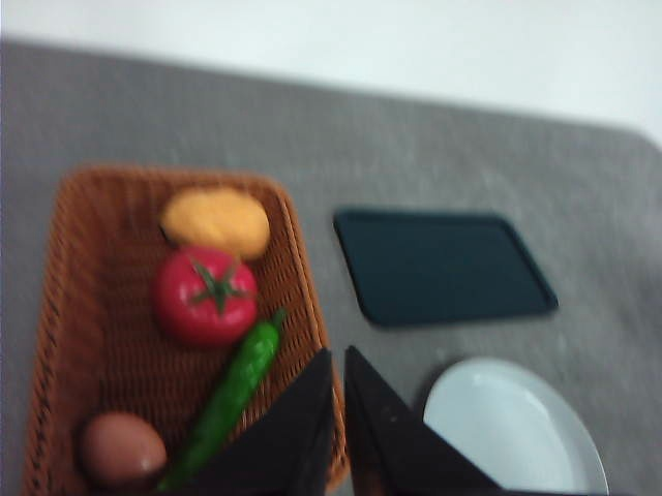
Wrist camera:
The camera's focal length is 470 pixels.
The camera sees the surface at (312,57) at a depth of 0.713m.
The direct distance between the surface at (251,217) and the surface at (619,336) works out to 0.485m.
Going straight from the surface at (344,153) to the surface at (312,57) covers 0.179m.
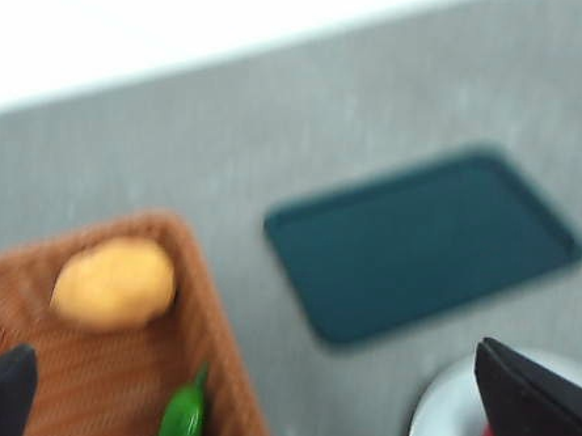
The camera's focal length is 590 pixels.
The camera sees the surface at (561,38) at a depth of 0.795m.
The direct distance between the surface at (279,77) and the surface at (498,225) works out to 0.323m.
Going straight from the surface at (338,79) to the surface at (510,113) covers 0.202m.
